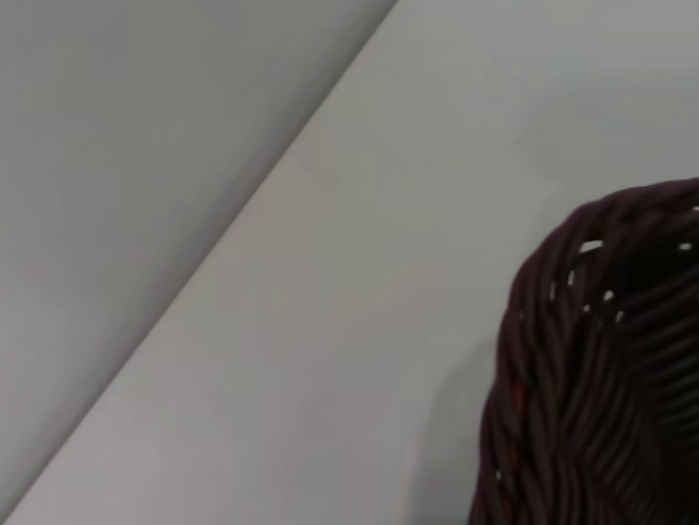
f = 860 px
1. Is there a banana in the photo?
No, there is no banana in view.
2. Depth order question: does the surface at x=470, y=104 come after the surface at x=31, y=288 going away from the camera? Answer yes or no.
yes
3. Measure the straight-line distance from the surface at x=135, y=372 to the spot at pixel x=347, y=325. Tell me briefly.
3.2 inches or so.
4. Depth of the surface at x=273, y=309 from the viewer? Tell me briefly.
Looks like 12.2 inches.
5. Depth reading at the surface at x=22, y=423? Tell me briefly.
Approximately 12.0 inches.
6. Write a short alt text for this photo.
A dark brown woven basket, partly in view, against plain pale surfaces.
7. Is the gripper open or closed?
Can't tell, no gripper visible
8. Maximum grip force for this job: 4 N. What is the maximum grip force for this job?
The maximum grip force is 4 N.
